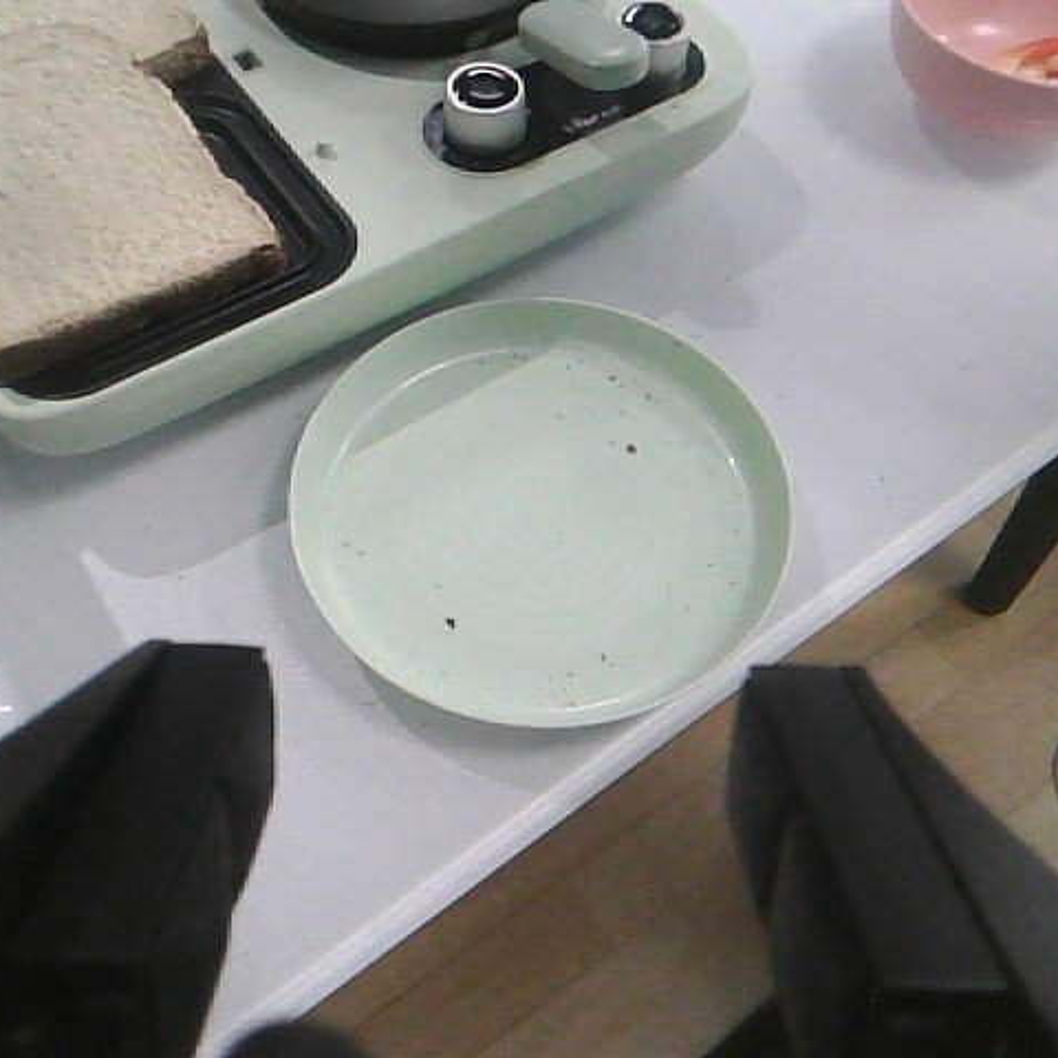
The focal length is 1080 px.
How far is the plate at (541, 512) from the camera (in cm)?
39.4
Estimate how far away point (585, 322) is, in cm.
44.6
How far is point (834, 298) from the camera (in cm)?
47.9
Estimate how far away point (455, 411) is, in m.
0.432
